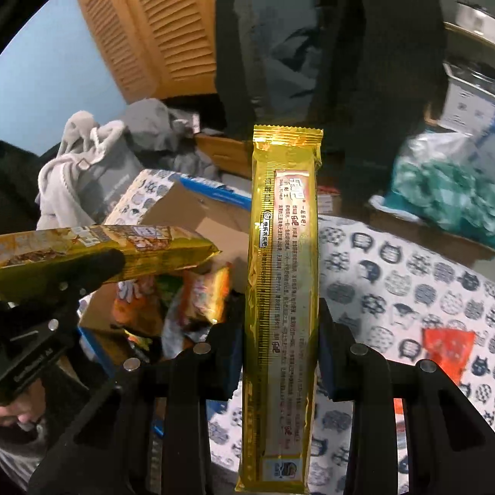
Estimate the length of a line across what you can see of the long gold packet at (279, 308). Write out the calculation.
Physical size ≈ 3.0 cm
Endpoints: (245, 307), (318, 311)
Size in pixels = √((318 − 245)² + (311 − 307)²) = 73 px
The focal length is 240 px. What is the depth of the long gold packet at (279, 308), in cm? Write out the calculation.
Depth = focal length × physical size ÷ size in pixels = 240 × 3.0 ÷ 73 = 9.9 cm
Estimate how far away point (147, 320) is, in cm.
28.9
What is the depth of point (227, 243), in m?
0.415
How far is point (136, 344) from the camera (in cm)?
31.3
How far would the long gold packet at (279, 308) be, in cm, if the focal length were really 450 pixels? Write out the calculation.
Depth = focal length × physical size ÷ size in pixels = 450 × 3.0 ÷ 73 = 18.5 cm
